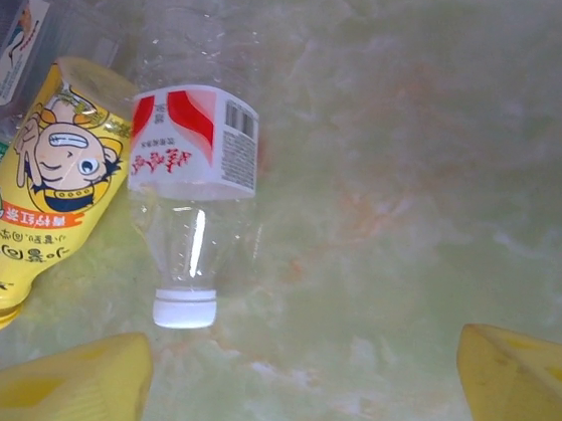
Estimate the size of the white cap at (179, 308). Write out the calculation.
Real size ≈ 3.1 cm
Endpoints: (153, 308), (215, 308)
Size in pixels = 215 - 153 = 62 px
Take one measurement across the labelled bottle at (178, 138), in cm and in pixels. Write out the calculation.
Real size ≈ 6.5 cm
Endpoints: (133, 136), (256, 142)
Size in pixels = sqrt((256 - 133)^2 + (142 - 136)^2) = 123 px
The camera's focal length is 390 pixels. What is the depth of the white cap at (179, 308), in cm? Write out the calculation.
Distance from the camera = focal length * real size / size in pixels = 390 * 3.1 / 62 = 19.5 cm
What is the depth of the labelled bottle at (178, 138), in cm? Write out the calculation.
Distance from the camera = focal length * real size / size in pixels = 390 * 6.5 / 123 = 20.6 cm
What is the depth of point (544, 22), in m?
0.189
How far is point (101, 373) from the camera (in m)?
0.073
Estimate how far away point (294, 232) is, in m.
0.224
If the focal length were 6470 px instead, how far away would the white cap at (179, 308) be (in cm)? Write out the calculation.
Distance from the camera = focal length * real size / size in pixels = 6470 * 3.1 / 62 = 323.5 cm
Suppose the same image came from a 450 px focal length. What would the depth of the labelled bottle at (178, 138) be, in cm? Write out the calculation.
Distance from the camera = focal length * real size / size in pixels = 450 * 6.5 / 123 = 23.8 cm
